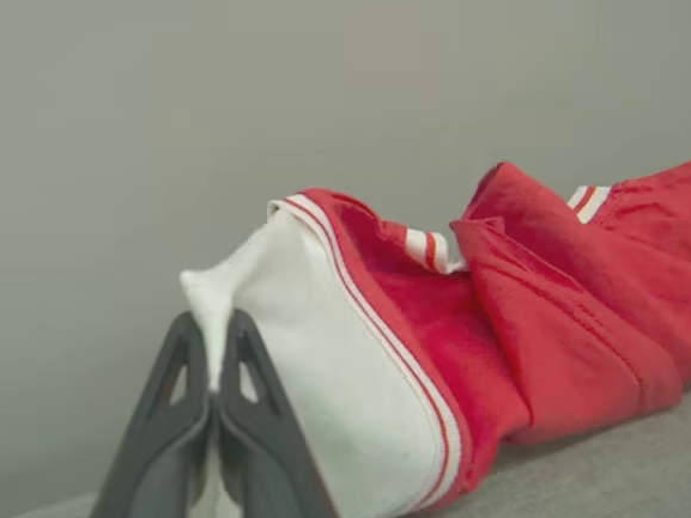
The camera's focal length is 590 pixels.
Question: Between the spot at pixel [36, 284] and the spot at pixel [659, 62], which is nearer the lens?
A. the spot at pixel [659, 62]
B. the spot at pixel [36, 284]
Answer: B.

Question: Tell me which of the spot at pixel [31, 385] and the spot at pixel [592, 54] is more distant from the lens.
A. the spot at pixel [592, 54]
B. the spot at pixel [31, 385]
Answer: A.

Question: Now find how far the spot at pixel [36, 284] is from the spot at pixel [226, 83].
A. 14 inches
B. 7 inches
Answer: B.

